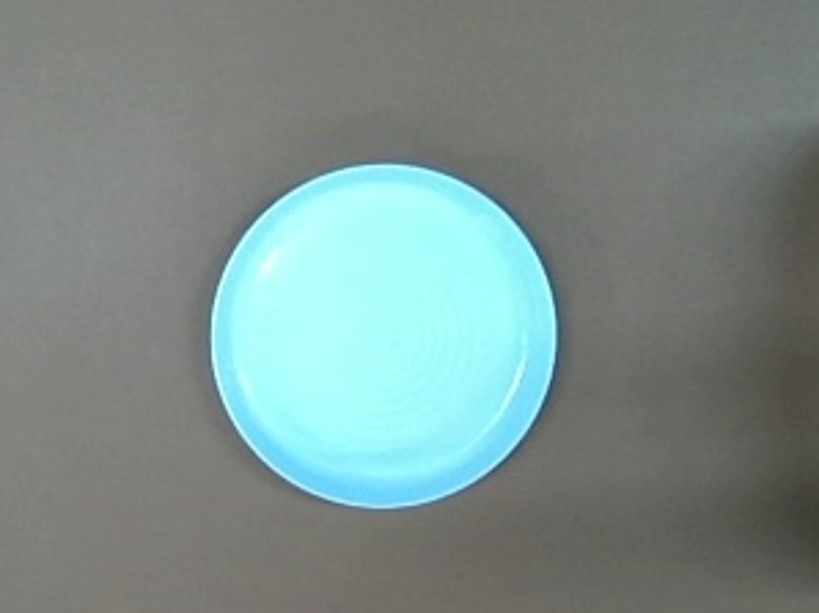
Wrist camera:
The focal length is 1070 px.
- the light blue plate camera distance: 0.586 m
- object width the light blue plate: 0.186 m
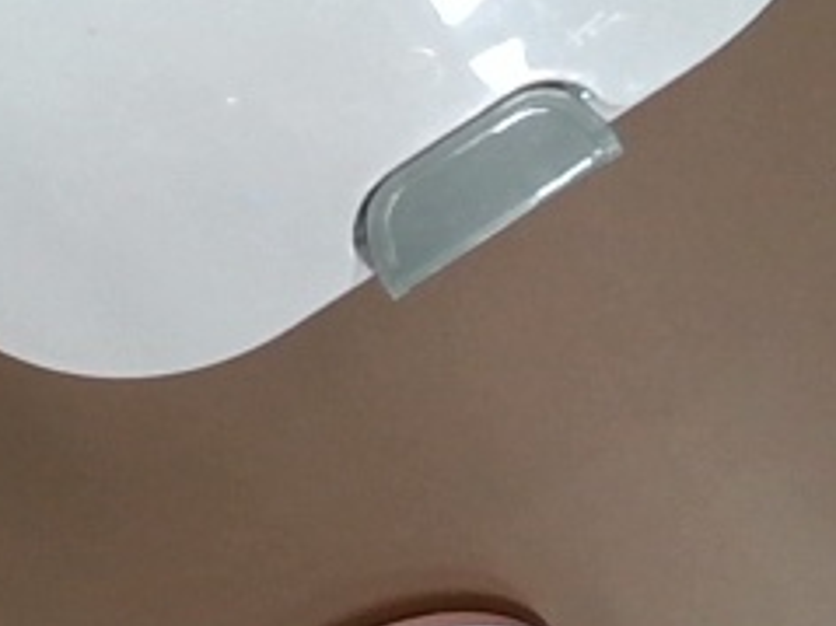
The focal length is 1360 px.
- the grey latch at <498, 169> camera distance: 0.311 m
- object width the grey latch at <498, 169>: 0.026 m
